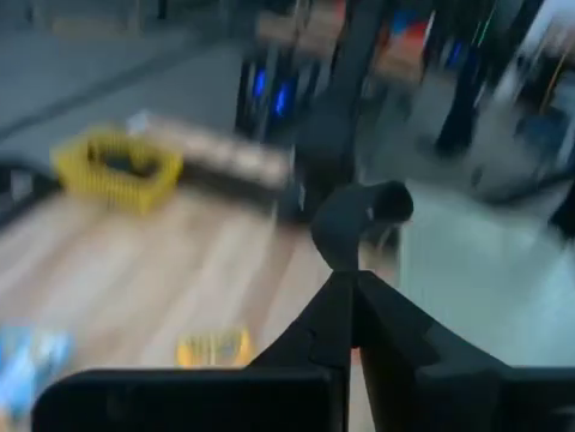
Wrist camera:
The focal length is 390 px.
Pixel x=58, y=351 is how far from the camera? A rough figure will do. Approximately 38 cm
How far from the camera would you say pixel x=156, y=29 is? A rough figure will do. Approximately 411 cm
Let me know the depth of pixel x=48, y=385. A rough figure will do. Approximately 35 cm
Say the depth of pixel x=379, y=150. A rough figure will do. Approximately 275 cm
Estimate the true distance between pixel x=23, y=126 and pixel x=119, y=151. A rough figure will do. Approximately 205 cm
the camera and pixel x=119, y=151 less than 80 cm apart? Yes
